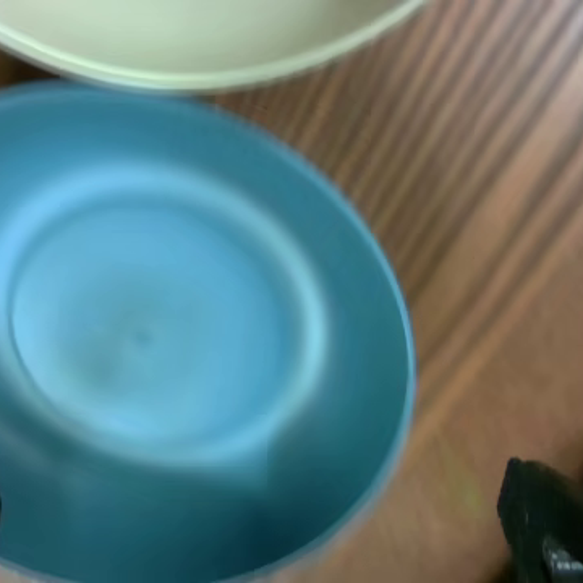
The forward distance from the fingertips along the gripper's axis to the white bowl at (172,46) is 5 in.
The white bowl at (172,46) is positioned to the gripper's left.
